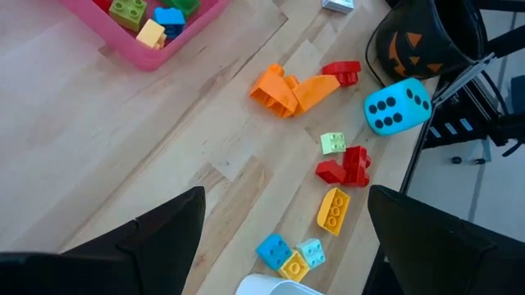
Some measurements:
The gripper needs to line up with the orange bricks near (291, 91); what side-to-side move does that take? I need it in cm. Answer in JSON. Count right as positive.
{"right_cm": 2.7}
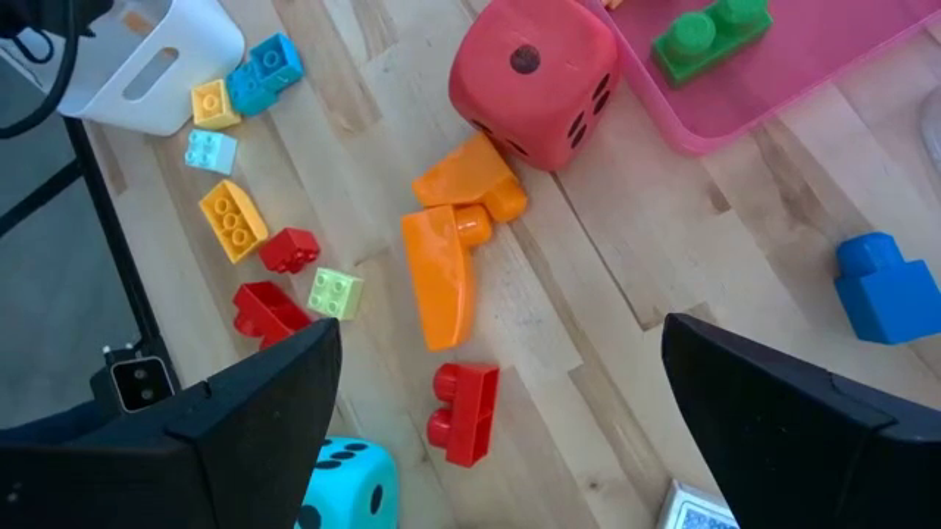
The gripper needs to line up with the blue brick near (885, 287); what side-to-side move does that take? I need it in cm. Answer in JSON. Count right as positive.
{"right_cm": 21.2}
